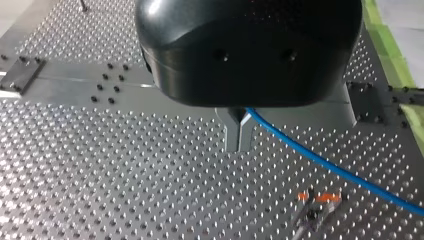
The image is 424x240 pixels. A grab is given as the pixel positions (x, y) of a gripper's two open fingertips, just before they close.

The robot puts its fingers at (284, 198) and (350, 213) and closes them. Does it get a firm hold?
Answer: Yes

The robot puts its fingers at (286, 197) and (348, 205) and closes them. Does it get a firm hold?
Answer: Yes

